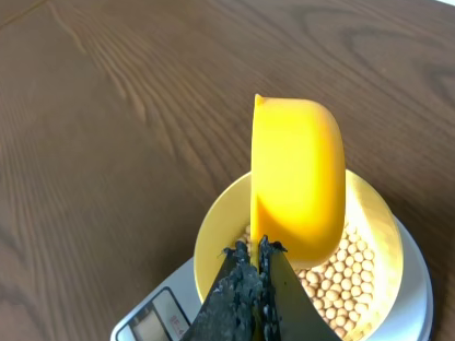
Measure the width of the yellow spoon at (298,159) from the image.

Approximately 3 centimetres

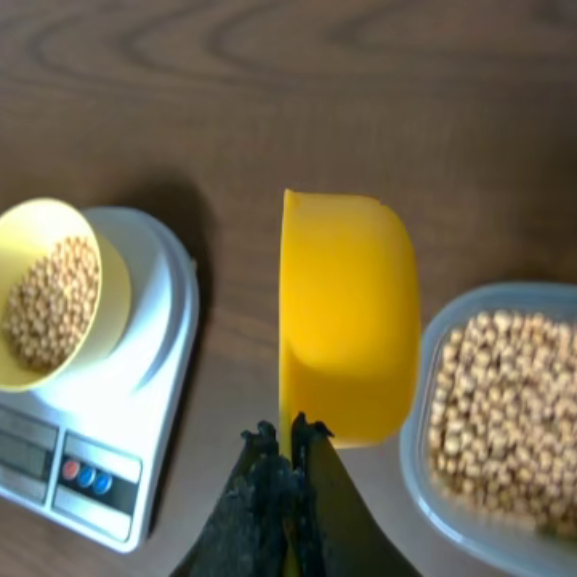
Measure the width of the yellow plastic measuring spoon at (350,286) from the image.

Approximately 3 centimetres

